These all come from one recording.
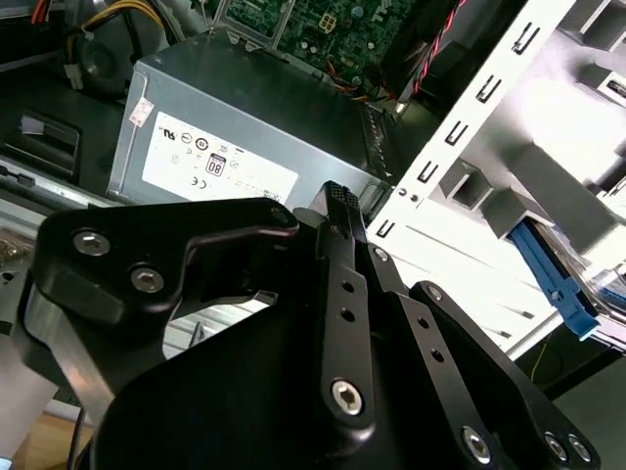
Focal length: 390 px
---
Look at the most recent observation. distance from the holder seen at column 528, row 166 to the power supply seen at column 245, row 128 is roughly 10 inches
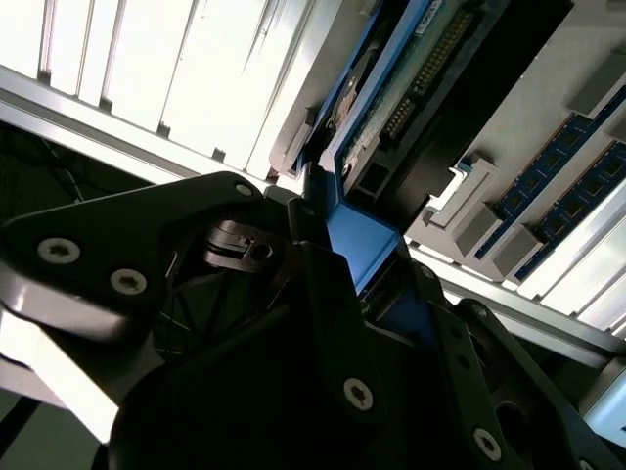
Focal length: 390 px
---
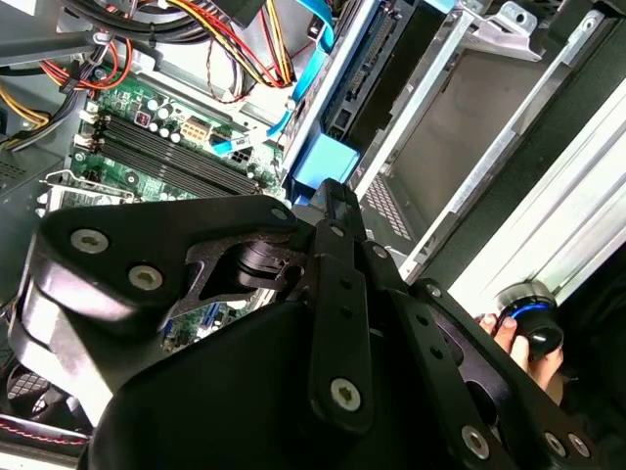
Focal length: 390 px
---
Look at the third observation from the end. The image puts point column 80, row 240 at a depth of 3 inches.
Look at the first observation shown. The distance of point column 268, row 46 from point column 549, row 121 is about 10 inches.
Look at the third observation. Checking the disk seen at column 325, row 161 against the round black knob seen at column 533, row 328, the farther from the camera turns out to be the round black knob.
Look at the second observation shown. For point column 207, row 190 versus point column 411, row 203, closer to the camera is point column 207, row 190.
